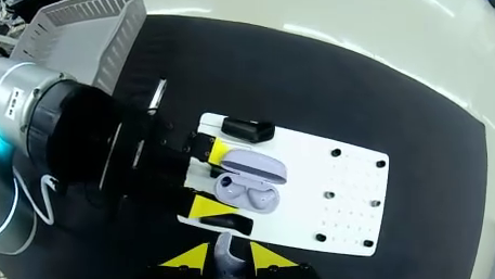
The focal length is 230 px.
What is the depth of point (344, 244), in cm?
28.9
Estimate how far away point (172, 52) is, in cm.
34.8
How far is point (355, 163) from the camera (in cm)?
30.6
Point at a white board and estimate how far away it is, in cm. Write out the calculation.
Pixel: (348, 218)
Edge pixels: (276, 244), (299, 132)
Size in the image = sqrt((299 - 276)^2 + (244 - 132)^2) = 114 px
True size: about 15.7 cm
Distance from the camera = focal length * true size / size in the image = 230 * 15.7 / 114 = 31.7 cm
